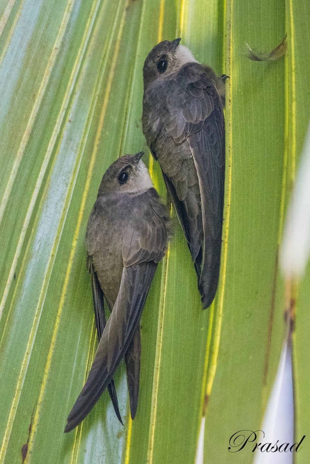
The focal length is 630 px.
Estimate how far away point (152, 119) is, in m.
0.32
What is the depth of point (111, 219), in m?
0.32
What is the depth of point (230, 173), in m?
0.29
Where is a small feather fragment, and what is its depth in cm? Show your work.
Pixel: (266, 55)
Endpoints: (242, 54), (286, 50)
Size in the image = √((286 - 242)² + (54 - 50)²) = 44 px
Physical size ≈ 2.0 cm
Distance from the camera = focal length · physical size / size in the image = 630 · 2.0 / 44 = 28.6 cm
